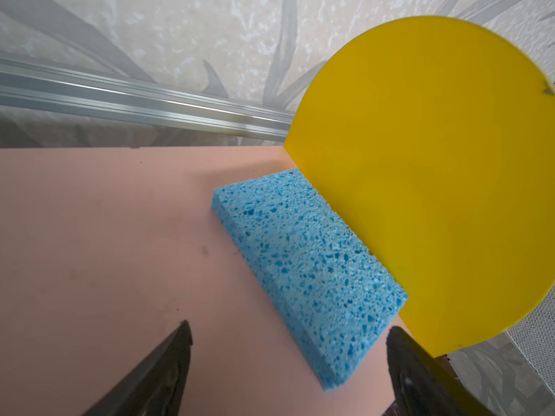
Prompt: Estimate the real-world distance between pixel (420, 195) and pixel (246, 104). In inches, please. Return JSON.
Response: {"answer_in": 9.6}

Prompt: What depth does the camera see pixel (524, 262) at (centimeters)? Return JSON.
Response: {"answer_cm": 9.9}

